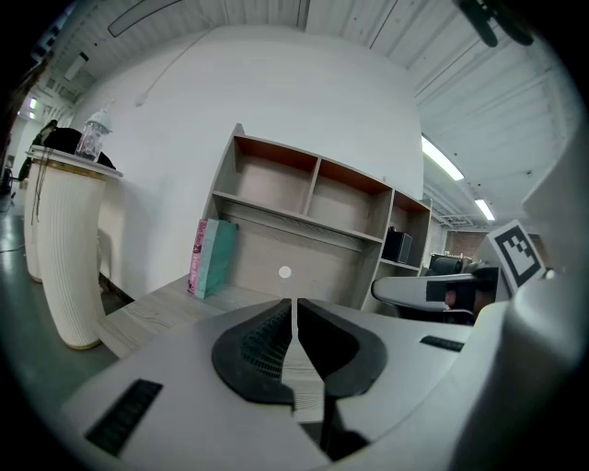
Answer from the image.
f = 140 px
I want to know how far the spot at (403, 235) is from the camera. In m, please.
0.448 metres

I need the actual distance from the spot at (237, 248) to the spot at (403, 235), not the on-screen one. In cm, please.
64.9 centimetres

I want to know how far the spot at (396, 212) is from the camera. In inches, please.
23.2 inches

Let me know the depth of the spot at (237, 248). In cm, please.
53.2 centimetres

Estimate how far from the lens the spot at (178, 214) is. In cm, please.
50.8 centimetres

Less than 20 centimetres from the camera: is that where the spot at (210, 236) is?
no

